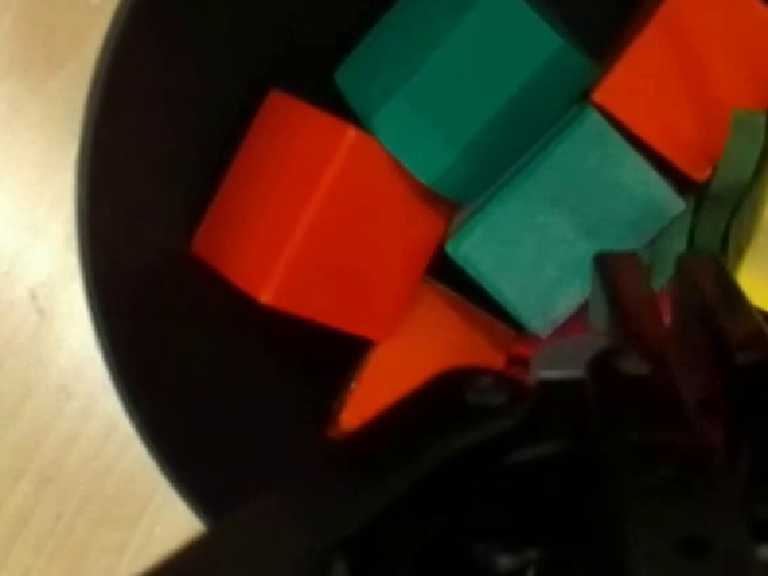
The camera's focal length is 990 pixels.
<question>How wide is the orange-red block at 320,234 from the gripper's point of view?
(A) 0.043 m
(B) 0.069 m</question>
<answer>A</answer>
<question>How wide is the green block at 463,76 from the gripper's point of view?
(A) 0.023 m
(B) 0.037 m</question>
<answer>B</answer>
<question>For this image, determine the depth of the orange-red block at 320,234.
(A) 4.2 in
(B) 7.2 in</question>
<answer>B</answer>
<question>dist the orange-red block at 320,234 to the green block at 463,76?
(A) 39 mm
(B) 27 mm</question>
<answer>A</answer>
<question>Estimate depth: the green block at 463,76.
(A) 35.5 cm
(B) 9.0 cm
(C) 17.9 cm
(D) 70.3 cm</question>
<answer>C</answer>
